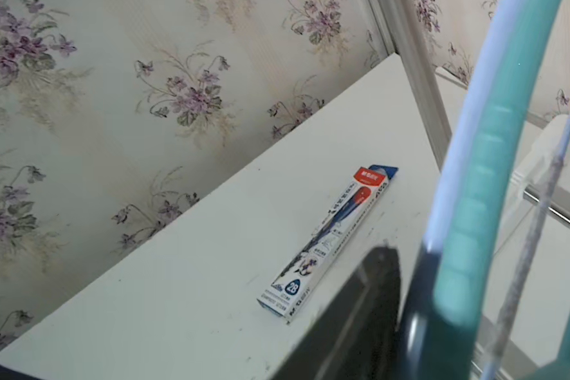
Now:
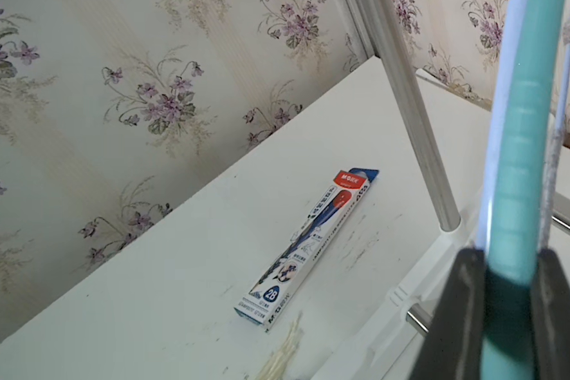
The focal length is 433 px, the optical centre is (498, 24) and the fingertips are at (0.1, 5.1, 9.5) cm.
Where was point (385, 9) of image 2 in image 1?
[405, 9]
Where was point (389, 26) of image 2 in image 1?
[409, 25]
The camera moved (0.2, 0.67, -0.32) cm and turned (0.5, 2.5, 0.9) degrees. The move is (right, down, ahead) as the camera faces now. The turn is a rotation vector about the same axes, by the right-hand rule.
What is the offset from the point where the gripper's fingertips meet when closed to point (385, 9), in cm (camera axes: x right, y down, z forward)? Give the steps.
Same point in image 1: (405, 9)
Lens distortion: small
Corrected for the turn = (405, 9) rotated by (-0.5, -2.5, -0.9) degrees = (385, 14)
Disparity in y = 14 − 9 = 5 px, too small to triangulate
Depth by eye ≈ 32.5 cm
Right of the camera = (x − centre x) × depth / focal length = (385 − 498) × 32.5 / 433 = -8.5 cm
Down from the camera = (y − centre y) × depth / focal length = (9 − 24) × 32.5 / 433 = -1.1 cm
Offset = (right, down, depth) − fingertips = (-8.5, -1.1, 32.5) − (0.1, 5.1, 9.5) = (-8.6, -6.2, 23.0) cm
Between the fingers? no
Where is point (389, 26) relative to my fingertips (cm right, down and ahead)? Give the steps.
Same point in image 1: (409, 25)
Lens distortion: small
Corrected for the turn = (409, 25) rotated by (-0.5, -2.5, -0.9) degrees = (389, 30)
Disparity in y = 30 − 26 = 4 px, too small to triangulate
Depth by eye ≈ 33.0 cm
Right of the camera = (x − centre x) × depth / focal length = (389 − 498) × 33.0 / 433 = -8.3 cm
Down from the camera = (y − centre y) × depth / focal length = (26 − 24) × 33.0 / 433 = 0.2 cm
Offset = (right, down, depth) − fingertips = (-8.3, 0.2, 33.0) − (0.1, 5.1, 9.5) = (-8.4, -4.9, 23.5) cm
Between the fingers? no
